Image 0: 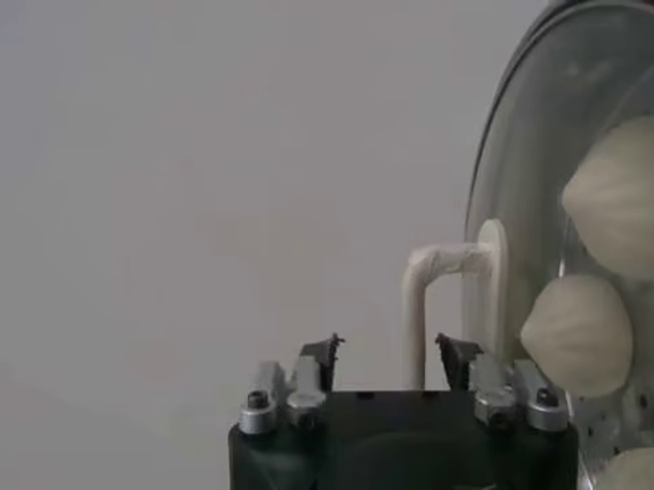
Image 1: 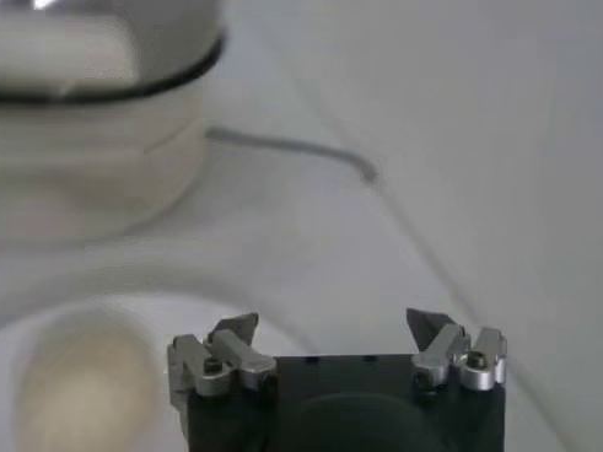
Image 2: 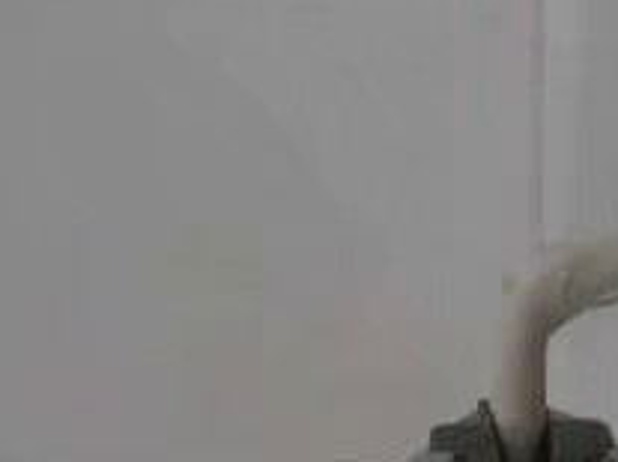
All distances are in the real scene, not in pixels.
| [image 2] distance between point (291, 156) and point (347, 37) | 8.0cm |
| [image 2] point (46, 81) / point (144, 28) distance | 6.5cm |
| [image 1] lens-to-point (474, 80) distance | 37.7cm |
